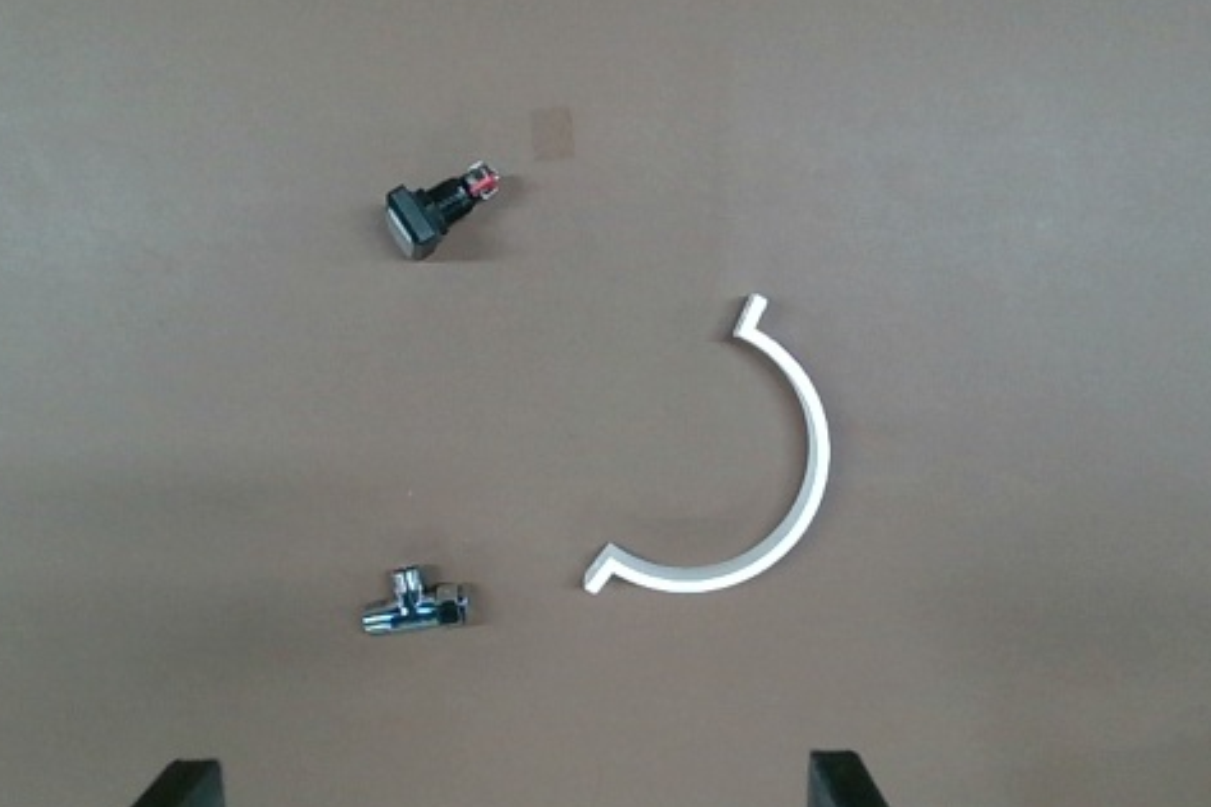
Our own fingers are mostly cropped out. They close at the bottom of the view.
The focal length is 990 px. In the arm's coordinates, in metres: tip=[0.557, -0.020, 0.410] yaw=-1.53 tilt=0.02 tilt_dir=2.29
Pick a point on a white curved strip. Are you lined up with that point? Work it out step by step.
White curved strip: pixel (616, 560)
Where the gripper would land: (576, 439)
Offset right in the image ≈ 0.022 m
Offset up in the image ≈ -0.069 m
Image right, in the arm's axes = (cos(yaw), sin(yaw)) = (cos(-1.53), sin(-1.53)) = (0.041, -0.999)
Image up, in the arm's axes = (-sin(yaw), cos(yaw)) = (0.999, 0.041)
Move = offset right × image right + offset up × image up = 0.022 × (0.041, -0.999) + (-0.069) × (0.999, 0.041) = (-0.068, -0.025) m
New position = tip + move = (0.557, -0.020) + (-0.068, -0.025) = (0.489, -0.045) m
Length of the move = √((-0.068)² + (-0.025)²) = 0.072 m
Lined up (within 0.02 m)? 0.072 ≥ 0.02, so no
